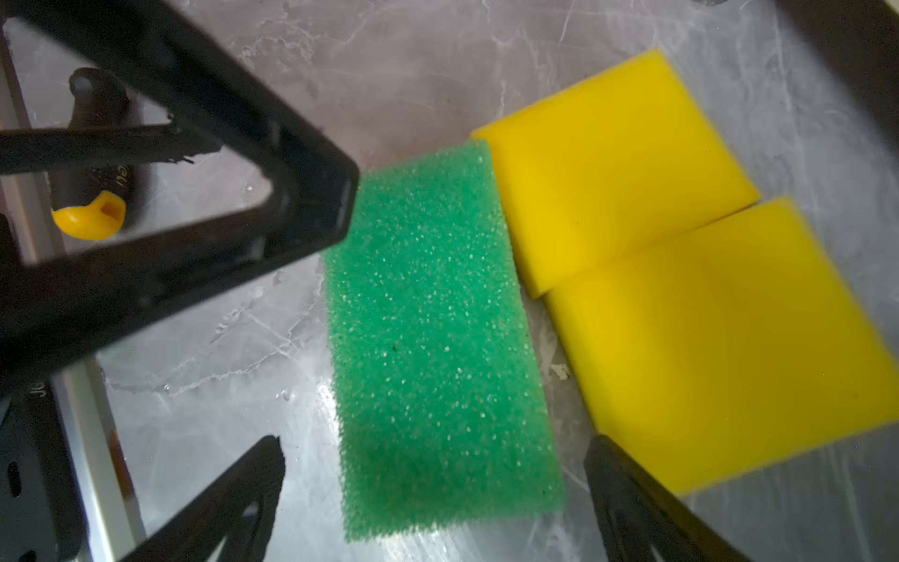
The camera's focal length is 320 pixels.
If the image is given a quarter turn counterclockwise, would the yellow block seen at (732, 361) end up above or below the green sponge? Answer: above
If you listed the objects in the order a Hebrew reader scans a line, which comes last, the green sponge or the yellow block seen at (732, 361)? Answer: the green sponge
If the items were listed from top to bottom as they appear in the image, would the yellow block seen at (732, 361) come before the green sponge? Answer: yes
